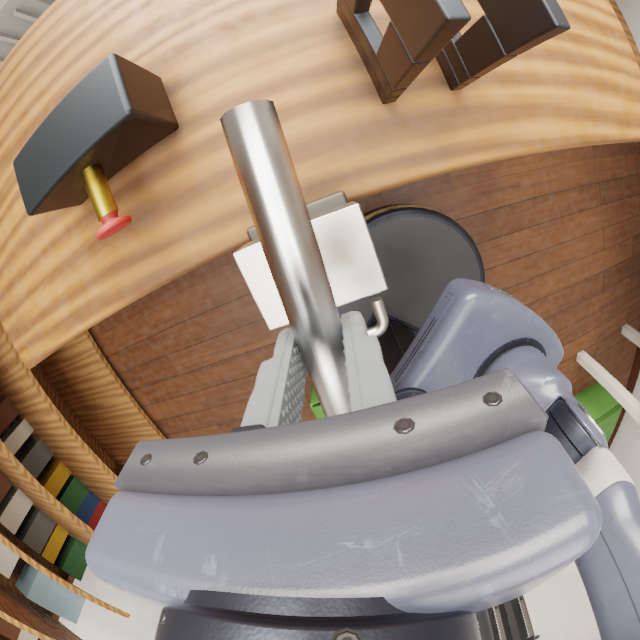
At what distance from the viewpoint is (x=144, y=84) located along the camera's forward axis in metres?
0.22

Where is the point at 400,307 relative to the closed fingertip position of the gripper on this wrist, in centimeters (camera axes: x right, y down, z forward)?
(27.3, -5.1, 81.8)

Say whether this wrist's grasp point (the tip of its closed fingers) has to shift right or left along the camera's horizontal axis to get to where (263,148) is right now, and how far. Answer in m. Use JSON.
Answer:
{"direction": "left", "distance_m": 0.024}

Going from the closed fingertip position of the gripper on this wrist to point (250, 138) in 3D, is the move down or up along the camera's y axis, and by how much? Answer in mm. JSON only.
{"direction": "up", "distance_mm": 78}

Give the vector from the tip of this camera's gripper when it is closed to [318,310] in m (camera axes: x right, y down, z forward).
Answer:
(-0.003, -0.013, -0.031)

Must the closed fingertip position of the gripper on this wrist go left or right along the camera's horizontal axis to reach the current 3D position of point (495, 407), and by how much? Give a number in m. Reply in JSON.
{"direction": "right", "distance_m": 0.035}

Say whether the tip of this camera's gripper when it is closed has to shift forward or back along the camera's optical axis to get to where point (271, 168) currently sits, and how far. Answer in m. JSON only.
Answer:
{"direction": "back", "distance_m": 0.056}

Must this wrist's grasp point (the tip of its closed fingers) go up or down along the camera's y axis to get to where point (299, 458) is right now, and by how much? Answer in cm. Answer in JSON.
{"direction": "down", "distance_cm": 2.1}

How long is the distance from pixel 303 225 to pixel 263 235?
0.02 metres

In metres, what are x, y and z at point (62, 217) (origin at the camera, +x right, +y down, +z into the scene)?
(-0.445, -0.177, 0.344)

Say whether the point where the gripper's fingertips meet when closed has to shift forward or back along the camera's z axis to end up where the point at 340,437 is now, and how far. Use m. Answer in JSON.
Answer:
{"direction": "back", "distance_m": 0.096}

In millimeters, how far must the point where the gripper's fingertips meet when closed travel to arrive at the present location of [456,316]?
295

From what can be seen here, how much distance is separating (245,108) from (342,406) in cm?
14.5

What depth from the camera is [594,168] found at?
886mm

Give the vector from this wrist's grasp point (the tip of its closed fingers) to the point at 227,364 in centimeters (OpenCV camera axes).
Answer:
(-46.2, 21.3, 123.7)

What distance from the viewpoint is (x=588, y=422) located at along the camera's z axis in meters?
0.23

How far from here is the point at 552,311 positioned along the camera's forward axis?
123.8 cm

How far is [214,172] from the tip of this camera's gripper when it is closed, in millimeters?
301

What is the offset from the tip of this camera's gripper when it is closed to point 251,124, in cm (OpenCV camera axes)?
(-2.8, -8.3, -6.4)
